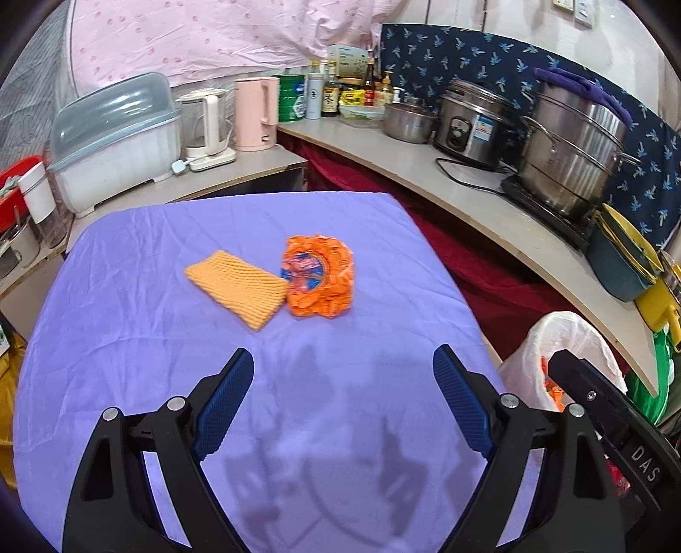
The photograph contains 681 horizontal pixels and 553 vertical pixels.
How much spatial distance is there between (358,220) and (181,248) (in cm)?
29.4

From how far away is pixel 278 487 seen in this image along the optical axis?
0.160 m

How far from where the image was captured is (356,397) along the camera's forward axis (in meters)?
0.232

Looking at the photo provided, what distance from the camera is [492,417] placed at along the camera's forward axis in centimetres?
6.3

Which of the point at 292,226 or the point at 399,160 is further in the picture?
the point at 399,160

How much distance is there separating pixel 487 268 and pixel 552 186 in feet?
0.897

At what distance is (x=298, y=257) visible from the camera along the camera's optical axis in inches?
13.07

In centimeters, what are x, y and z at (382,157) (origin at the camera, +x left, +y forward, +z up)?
(-10.5, 61.4, 30.1)

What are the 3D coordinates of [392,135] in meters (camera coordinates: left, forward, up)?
(-0.169, 0.778, 0.470)

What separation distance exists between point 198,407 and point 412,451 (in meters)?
0.208

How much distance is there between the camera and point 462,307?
33.6 cm

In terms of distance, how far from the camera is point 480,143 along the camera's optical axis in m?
0.630

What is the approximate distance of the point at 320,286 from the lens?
0.993ft

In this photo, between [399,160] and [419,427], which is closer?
[419,427]

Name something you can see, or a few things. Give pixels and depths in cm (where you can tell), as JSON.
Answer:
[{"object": "pink kettle", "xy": [256, 113], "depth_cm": 64.7}, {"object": "white-lined bin", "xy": [558, 340], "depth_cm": 33.8}, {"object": "steel steamer pot", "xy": [575, 149]}, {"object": "rice cooker", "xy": [473, 121], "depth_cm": 60.0}, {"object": "yellow foam net", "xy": [236, 287]}, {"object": "purple cloth", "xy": [127, 340], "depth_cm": 22.3}]

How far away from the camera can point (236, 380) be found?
9.2 cm

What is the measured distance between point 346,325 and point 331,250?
3.80 inches

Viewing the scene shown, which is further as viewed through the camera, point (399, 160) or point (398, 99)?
point (398, 99)
